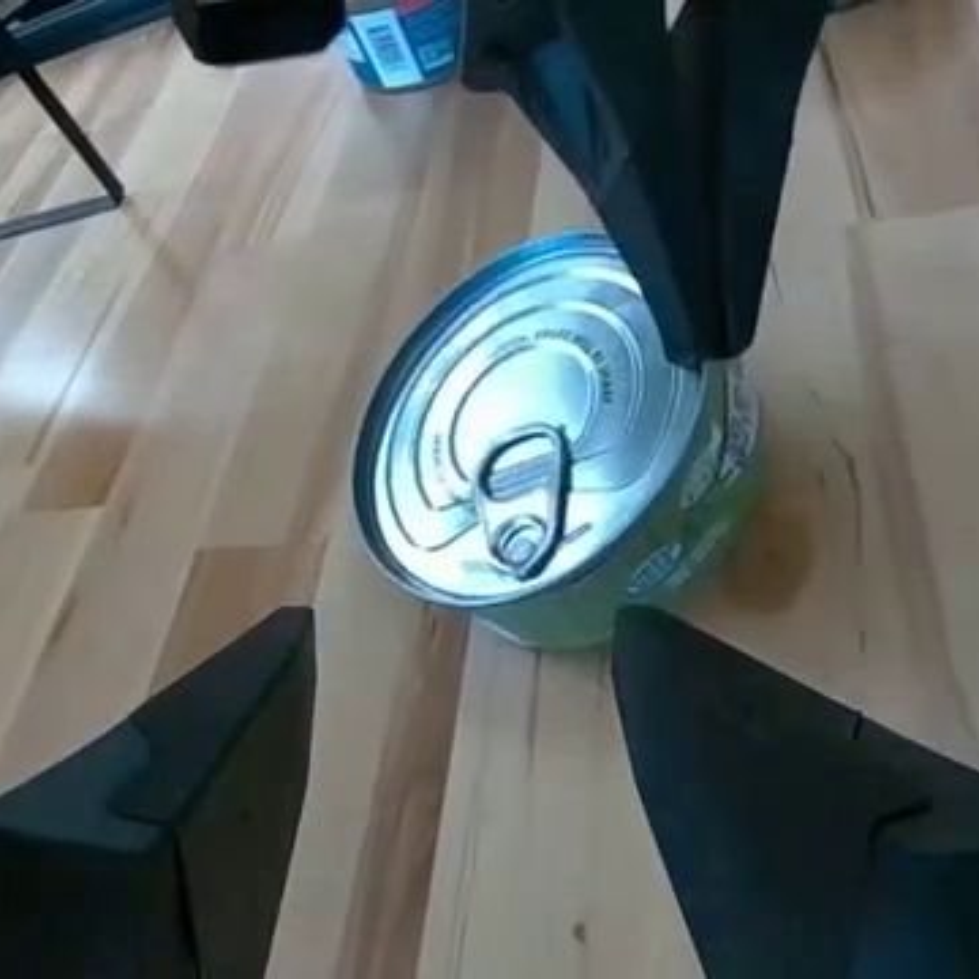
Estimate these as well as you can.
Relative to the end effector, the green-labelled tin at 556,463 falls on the right.
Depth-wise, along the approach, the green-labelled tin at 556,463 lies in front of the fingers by 6.6 cm.
